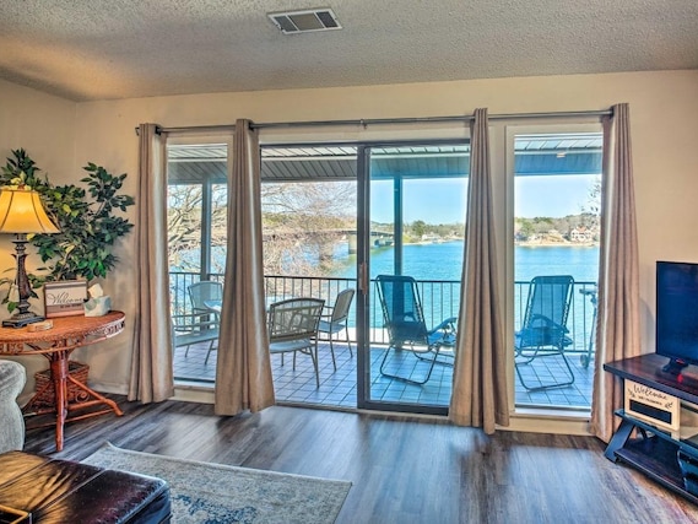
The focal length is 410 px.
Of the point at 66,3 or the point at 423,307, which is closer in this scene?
the point at 66,3

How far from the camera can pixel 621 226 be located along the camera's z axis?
2588mm

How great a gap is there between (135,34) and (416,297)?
2.50 metres

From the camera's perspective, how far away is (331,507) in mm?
2054

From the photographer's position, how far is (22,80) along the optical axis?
315 centimetres

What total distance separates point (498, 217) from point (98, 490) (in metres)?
2.66

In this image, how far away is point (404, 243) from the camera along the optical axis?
319 centimetres

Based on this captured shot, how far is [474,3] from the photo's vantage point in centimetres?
199

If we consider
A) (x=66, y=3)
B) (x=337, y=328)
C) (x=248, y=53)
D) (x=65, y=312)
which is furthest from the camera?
(x=337, y=328)

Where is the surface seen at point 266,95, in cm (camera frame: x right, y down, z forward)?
(-64, -131, 324)

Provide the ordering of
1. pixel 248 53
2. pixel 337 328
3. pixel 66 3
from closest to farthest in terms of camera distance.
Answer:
pixel 66 3 → pixel 248 53 → pixel 337 328

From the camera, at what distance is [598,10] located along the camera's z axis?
80.0 inches

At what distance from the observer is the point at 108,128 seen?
3560mm

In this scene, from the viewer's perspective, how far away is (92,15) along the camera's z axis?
7.21 ft

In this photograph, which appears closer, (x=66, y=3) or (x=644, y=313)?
(x=66, y=3)

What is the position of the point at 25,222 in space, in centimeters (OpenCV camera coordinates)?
(-211, -26, 273)

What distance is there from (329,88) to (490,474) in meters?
2.83

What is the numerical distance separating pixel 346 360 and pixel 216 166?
2.24 meters

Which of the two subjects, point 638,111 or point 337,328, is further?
point 337,328

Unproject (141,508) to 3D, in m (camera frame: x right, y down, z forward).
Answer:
(-0.73, 0.87, 1.46)

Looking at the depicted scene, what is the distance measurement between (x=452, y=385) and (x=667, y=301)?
146 centimetres

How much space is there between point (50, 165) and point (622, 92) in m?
4.41

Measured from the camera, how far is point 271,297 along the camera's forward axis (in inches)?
147
